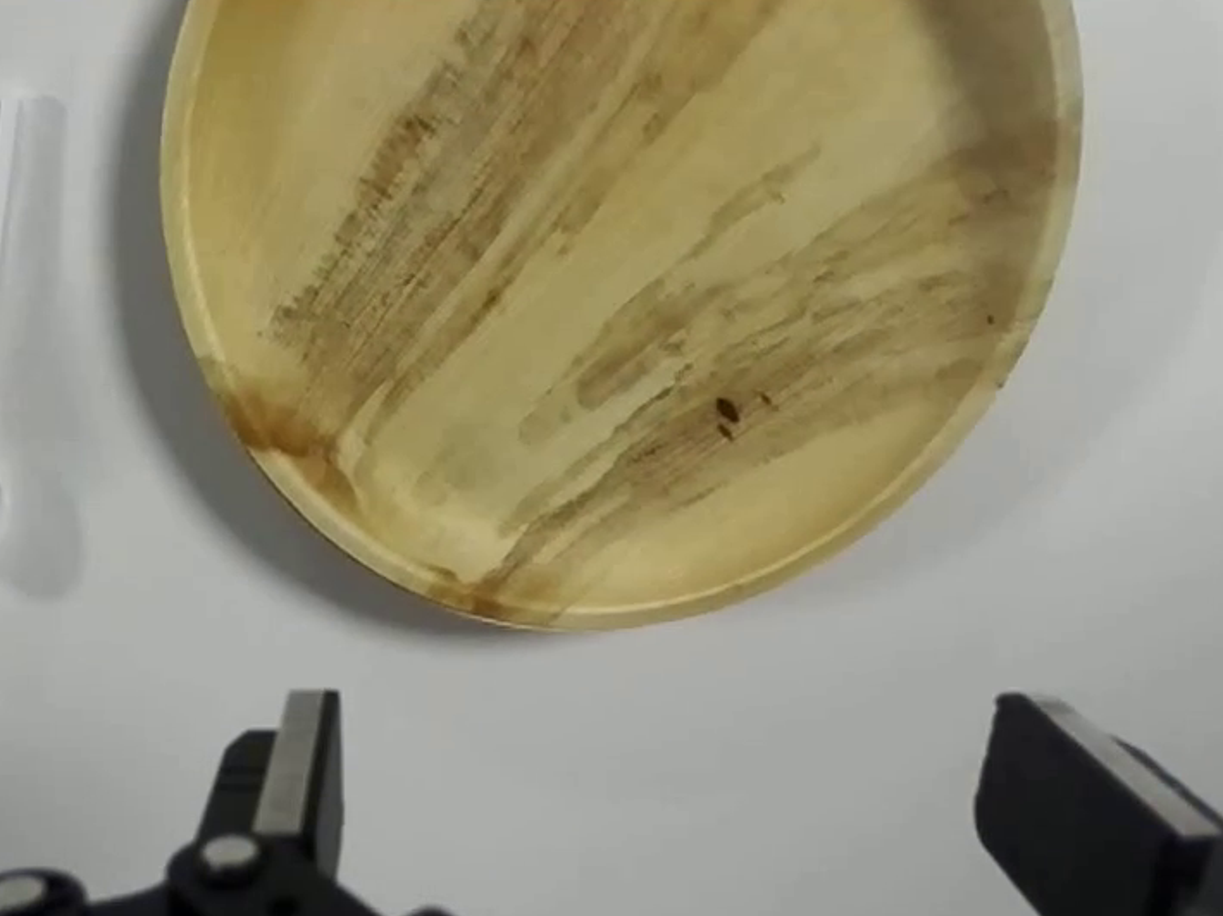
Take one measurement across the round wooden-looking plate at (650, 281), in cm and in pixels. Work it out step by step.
Real span: about 24.7 cm
Edge pixels: (178, 301), (1042, 301)
Span in pixels = 1042 - 178 = 864 px
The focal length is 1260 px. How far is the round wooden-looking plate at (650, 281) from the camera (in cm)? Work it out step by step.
Distance from the camera = focal length * real span / span in pixels = 1260 * 24.7 / 864 = 36.0 cm
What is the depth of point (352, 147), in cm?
36.7
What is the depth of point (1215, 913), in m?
0.108
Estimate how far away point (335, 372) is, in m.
0.388
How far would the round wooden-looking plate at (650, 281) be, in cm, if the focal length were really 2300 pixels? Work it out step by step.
Distance from the camera = focal length * real span / span in pixels = 2300 * 24.7 / 864 = 65.8 cm
